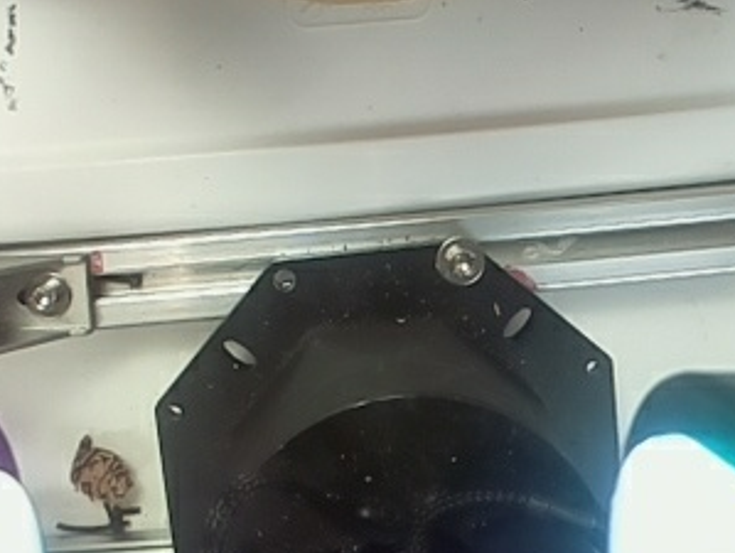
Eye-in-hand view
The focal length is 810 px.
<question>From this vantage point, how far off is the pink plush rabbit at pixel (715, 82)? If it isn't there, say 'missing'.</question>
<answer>missing</answer>
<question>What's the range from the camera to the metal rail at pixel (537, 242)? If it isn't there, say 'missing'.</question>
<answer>11.7 inches</answer>
